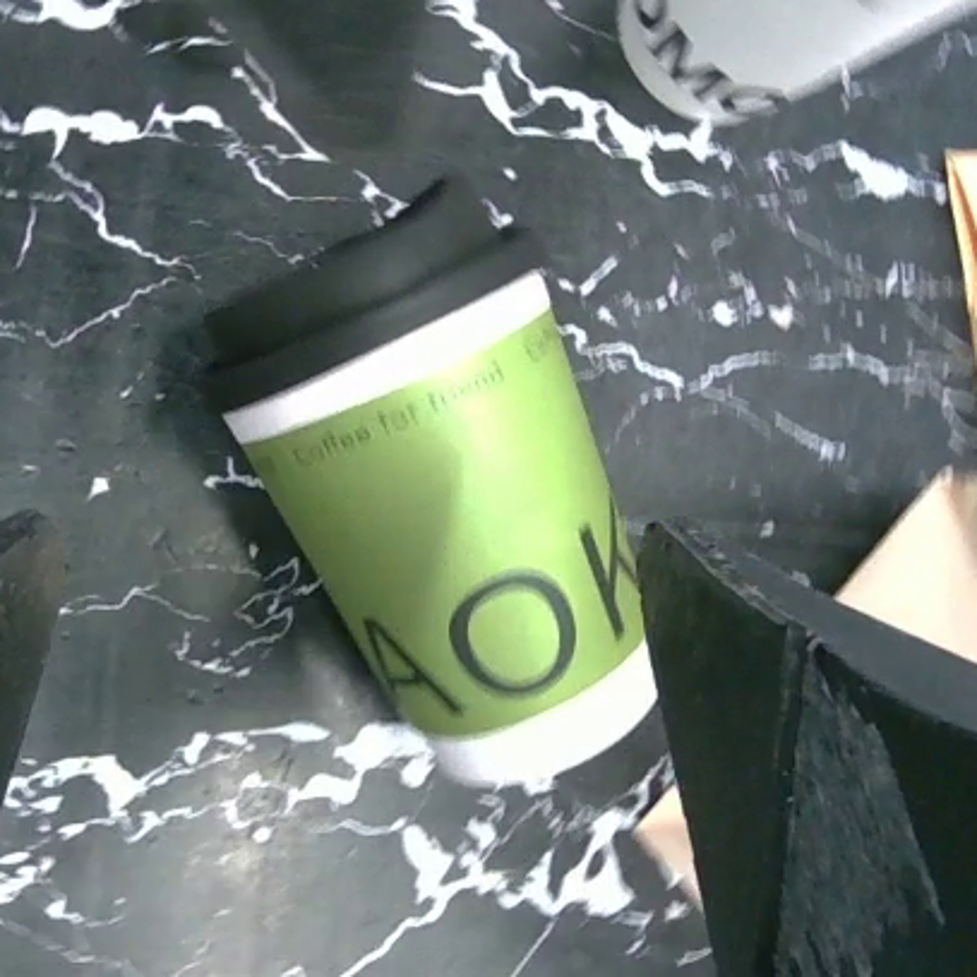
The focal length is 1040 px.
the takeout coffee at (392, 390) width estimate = 68 mm
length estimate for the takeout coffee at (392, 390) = 125 mm
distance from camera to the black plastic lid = 210 mm
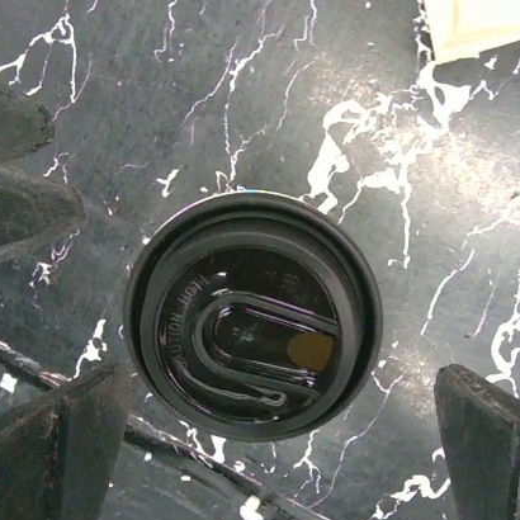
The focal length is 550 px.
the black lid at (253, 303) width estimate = 85 mm
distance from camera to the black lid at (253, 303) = 173 mm
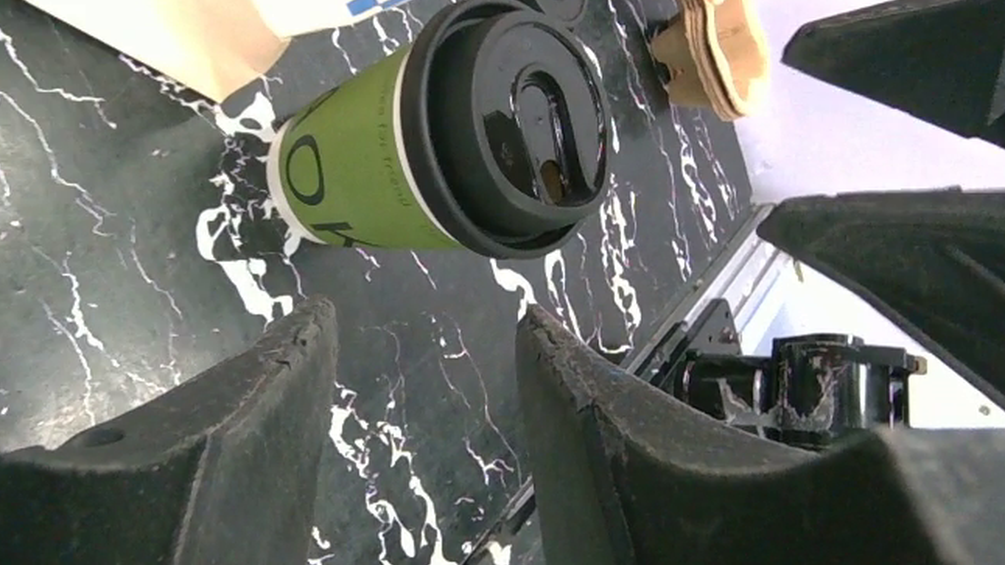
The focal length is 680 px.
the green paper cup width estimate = 76 mm
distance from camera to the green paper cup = 206 mm
